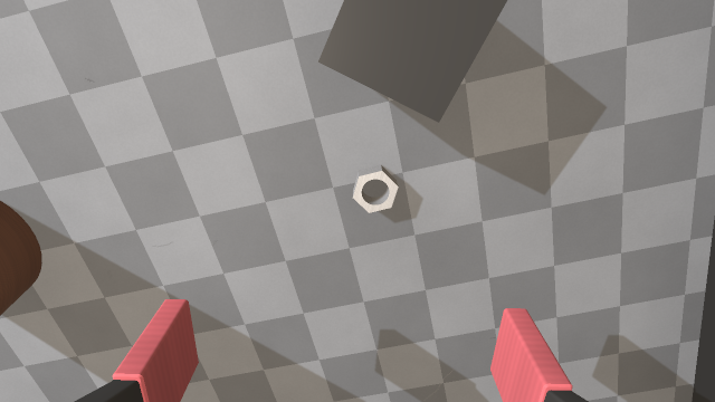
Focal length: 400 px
Question: Distance from the nut at [378, 200] to the cube at [410, 47]? A rough figure will do.
Answer: 7 cm.

Question: From the camera, how far is the nut at [378, 200]? A rough figure will do.
Answer: 16 cm.

Question: How far back from the lens is the cube at [410, 47]? A rough figure will do.
Answer: 11 cm.

Question: Tell me the distance from the camera to point [638, 130]. A rough figure will do.
Answer: 16 cm.

Question: Point [98, 158] or point [404, 351], farther from camera?
Answer: Point [404, 351].

Question: Depth of point [484, 251] from the viewer? A rough figure will do.
Answer: 18 cm.

Question: What's the camera's distance to point [284, 227]? A rough figure will do.
Answer: 17 cm.

Question: What distance separates point [638, 130] from point [218, 232]? A rough figure will do.
Answer: 18 cm.

